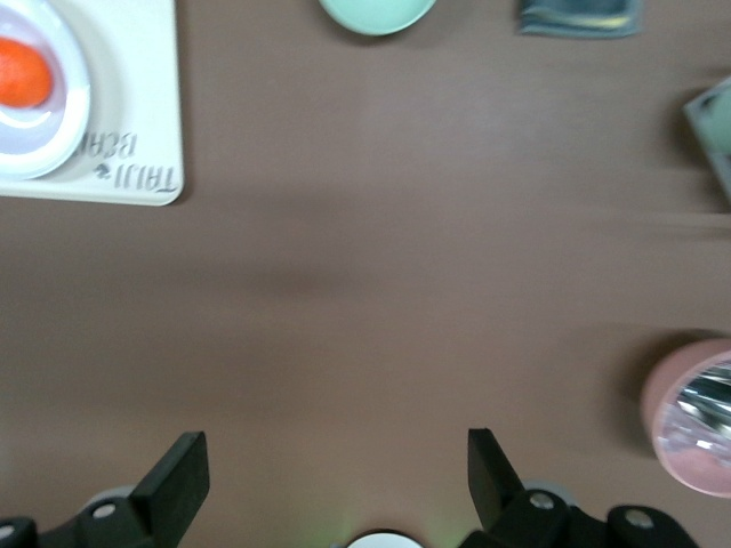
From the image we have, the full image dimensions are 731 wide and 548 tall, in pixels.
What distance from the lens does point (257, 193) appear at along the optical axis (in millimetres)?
555

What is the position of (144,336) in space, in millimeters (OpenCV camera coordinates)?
(-314, 85, 618)

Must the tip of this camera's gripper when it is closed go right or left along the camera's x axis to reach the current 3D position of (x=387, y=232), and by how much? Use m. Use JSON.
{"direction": "right", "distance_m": 0.035}

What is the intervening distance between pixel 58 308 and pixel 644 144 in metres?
0.789

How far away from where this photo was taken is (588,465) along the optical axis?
631 millimetres

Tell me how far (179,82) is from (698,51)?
58.9 centimetres

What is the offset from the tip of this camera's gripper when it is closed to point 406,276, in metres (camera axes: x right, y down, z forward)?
(0.060, -0.058, 0.409)

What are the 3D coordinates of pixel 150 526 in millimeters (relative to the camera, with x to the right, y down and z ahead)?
(-55, 64, 111)

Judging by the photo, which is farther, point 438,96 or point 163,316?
point 163,316

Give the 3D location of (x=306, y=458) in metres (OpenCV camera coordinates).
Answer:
(-0.092, 0.273, 0.659)

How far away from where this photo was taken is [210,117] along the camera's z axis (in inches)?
21.01

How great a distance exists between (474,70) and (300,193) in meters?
0.249

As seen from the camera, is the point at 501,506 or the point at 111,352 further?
the point at 111,352

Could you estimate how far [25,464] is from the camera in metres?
0.690

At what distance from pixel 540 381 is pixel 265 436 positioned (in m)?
0.402

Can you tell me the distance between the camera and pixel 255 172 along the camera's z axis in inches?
21.61

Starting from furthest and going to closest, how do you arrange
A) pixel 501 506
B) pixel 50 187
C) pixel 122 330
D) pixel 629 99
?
pixel 122 330
pixel 50 187
pixel 629 99
pixel 501 506

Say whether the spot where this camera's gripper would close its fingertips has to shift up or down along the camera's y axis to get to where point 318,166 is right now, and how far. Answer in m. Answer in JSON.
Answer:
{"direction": "up", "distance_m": 0.194}

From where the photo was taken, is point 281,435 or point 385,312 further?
point 281,435

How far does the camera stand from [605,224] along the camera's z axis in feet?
1.766

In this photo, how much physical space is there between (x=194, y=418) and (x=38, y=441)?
0.258 meters

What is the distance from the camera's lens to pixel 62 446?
676 millimetres

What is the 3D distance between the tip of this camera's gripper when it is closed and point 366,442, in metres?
0.515

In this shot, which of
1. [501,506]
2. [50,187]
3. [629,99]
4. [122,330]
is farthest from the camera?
[122,330]

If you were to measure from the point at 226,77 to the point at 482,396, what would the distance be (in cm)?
52.7

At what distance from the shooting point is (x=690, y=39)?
0.478 meters

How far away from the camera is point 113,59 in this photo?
1.709 ft
